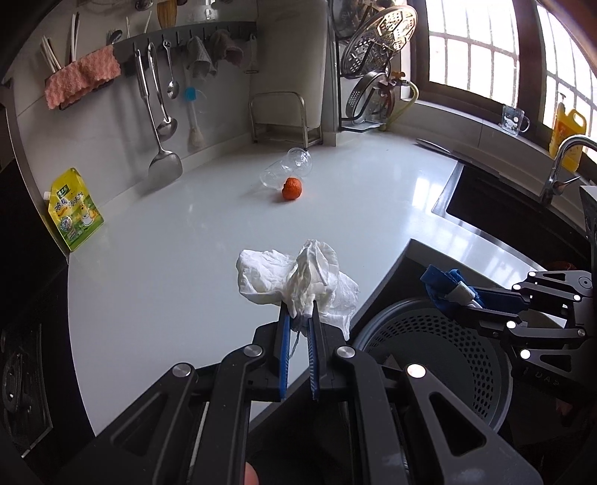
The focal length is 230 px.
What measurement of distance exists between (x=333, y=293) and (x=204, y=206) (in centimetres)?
37.3

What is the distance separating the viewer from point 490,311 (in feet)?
0.378

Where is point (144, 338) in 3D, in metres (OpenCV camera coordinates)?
(-0.184, 0.106, 0.212)

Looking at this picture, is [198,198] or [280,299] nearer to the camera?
[280,299]

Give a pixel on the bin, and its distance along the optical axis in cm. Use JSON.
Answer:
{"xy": [440, 354], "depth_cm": 34.6}

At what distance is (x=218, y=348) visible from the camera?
0.208 metres

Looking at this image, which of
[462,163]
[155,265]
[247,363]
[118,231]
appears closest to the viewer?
[247,363]

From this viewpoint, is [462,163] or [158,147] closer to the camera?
[158,147]

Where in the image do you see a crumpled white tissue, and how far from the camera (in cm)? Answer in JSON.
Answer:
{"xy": [295, 278], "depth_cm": 12.2}

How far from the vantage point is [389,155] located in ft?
1.830

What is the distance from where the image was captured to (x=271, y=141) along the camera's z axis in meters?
0.693

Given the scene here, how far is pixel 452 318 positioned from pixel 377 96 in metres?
0.607

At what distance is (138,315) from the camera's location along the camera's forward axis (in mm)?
236

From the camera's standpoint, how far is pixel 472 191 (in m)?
0.547

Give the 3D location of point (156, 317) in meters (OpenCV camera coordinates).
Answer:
(-0.176, 0.084, 0.235)

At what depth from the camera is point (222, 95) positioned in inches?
21.23

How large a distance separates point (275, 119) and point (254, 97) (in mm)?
110

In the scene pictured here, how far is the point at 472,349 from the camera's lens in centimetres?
28.3

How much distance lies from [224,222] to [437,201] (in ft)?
1.297
